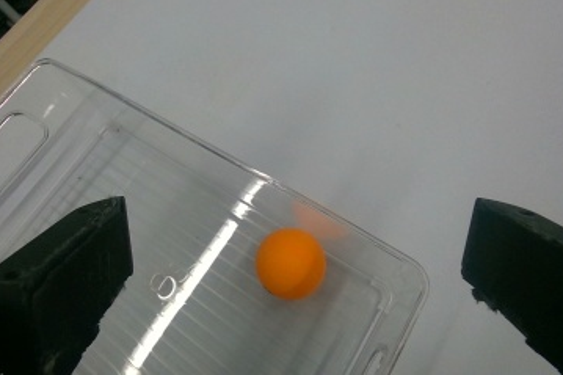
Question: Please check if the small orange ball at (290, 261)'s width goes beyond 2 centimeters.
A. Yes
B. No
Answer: A

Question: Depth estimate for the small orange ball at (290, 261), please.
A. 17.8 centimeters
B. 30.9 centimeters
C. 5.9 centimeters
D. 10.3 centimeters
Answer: A

